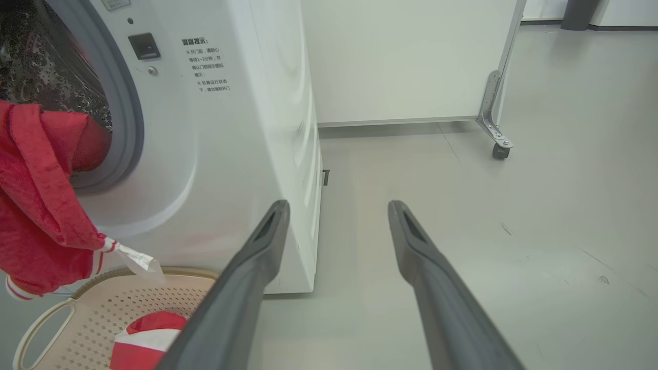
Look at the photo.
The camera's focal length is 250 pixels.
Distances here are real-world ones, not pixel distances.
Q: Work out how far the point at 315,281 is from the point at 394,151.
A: 58.1 cm
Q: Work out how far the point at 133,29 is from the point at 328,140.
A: 82.4 cm
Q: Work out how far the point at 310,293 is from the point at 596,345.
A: 53.6 cm
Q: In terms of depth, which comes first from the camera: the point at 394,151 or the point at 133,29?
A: The point at 133,29
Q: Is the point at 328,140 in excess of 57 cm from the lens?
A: Yes
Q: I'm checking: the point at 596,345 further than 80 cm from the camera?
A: No
